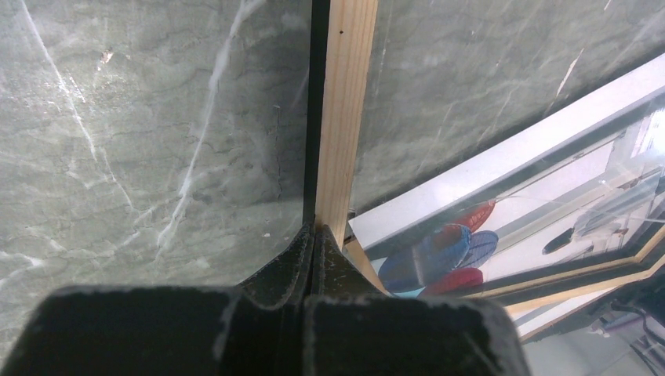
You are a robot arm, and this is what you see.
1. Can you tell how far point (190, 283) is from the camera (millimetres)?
173 millimetres
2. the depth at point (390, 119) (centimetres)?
15.1 centimetres
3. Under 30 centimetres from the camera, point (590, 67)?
Yes
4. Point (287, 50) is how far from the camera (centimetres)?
11.9 centimetres
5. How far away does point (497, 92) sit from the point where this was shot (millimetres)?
162 millimetres
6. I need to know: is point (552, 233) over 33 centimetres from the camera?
No
